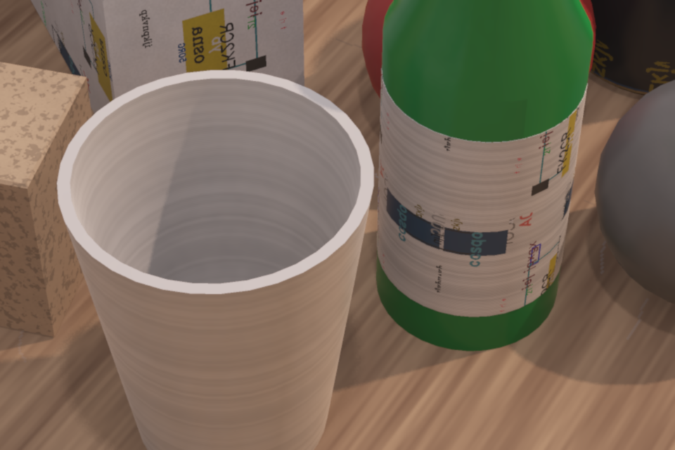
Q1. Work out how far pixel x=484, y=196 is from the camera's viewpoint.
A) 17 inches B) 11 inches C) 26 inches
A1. A) 17 inches

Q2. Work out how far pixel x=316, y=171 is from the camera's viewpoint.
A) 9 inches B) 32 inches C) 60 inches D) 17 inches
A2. D) 17 inches

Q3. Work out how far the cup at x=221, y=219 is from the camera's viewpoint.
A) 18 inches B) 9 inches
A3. A) 18 inches

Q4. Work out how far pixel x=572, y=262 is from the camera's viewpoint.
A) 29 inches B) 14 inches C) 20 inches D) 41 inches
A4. C) 20 inches

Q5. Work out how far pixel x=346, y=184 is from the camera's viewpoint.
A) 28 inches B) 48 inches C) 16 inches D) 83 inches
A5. C) 16 inches

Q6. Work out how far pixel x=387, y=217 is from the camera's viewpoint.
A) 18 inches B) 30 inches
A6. A) 18 inches

